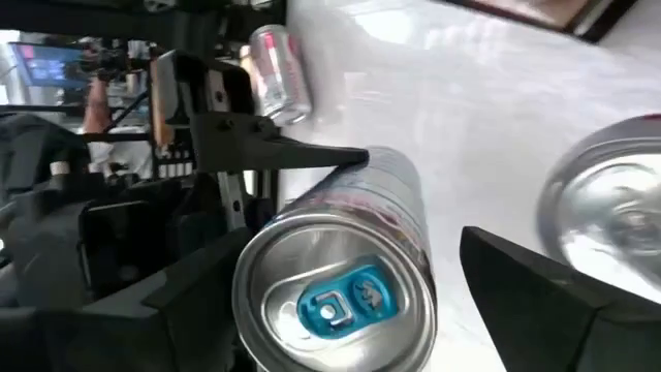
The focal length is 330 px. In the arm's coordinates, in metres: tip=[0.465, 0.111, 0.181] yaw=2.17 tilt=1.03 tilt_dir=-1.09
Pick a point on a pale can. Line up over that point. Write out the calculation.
Pale can: pixel (279, 71)
Where the gripper would land: (597, 177)
Error right in the image ~ -0.328 m
Error up in the image ~ 0.075 m
Image right, in the arm's axes = (cos(yaw), sin(yaw)) = (cos(2.17), sin(2.17)) = (-0.564, 0.826)
Image up, in the arm's axes = (-sin(yaw), cos(yaw)) = (-0.826, -0.564)
Move = error right * image right + error up * image up = -0.328 * (-0.564, 0.826) + 0.075 * (-0.826, -0.564) = (0.123, -0.313) m
Target = tip + move = (0.465, 0.111) + (0.123, -0.313) = (0.588, -0.202) m
Distance to move = sqrt(0.123**2 + (-0.313)**2) = 0.336 m
Lined up to begin with (within 0.02 m)? 0.336 >= 0.02, so no
